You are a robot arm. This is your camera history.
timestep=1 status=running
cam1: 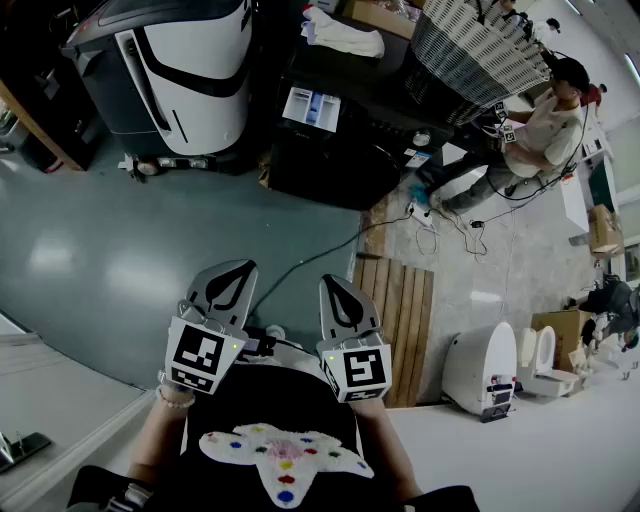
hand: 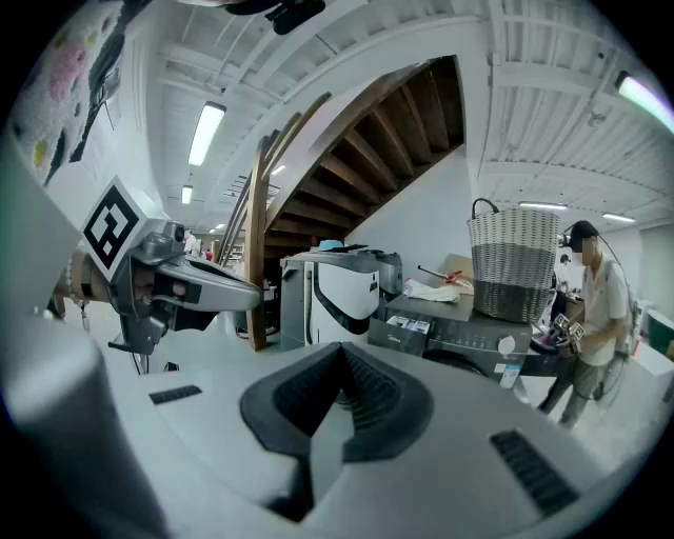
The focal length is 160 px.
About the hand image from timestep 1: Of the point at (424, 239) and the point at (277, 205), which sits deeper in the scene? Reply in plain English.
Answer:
The point at (424, 239) is the farther one.
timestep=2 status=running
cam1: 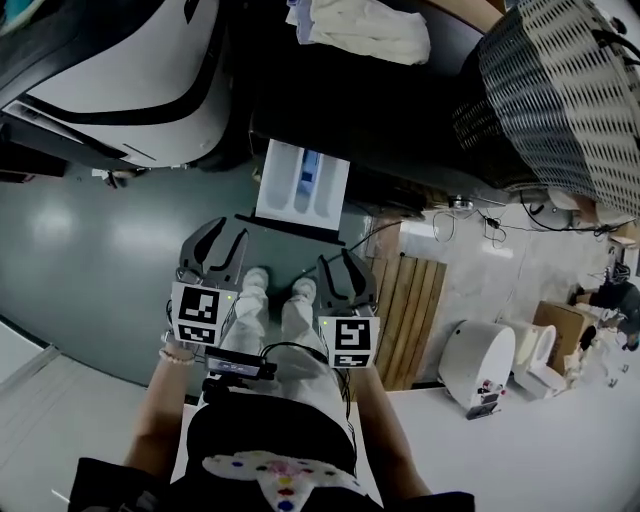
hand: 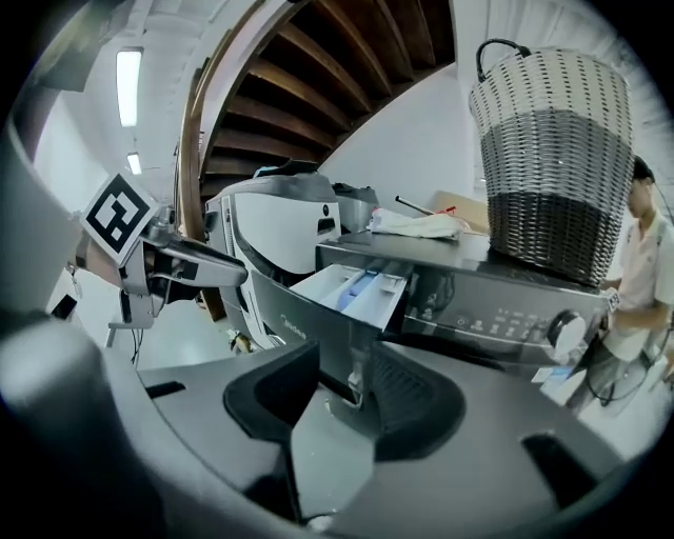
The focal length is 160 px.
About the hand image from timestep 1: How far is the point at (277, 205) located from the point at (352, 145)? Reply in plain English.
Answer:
0.83 m
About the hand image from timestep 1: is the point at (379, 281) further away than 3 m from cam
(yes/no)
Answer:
no
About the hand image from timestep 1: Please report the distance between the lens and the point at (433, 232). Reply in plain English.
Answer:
It's about 1.75 m away.
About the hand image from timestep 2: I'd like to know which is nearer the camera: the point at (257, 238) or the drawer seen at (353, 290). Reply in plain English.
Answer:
The drawer seen at (353, 290), it seems.
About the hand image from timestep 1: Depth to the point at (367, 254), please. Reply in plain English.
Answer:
Its depth is about 1.05 m.
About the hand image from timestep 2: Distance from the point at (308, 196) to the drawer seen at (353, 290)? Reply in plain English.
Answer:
Estimated: 0.49 m.
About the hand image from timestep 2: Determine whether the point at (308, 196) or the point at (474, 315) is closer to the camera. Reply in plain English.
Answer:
The point at (474, 315) is closest.
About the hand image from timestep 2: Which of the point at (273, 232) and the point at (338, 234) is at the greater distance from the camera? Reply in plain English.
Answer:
The point at (338, 234) sits farther back.
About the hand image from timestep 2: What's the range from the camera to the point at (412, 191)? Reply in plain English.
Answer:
Looks like 1.40 m.
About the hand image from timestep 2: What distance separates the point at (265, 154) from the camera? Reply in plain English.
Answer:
Its depth is about 1.18 m.
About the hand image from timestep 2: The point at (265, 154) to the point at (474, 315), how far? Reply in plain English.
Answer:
1.71 m or so.
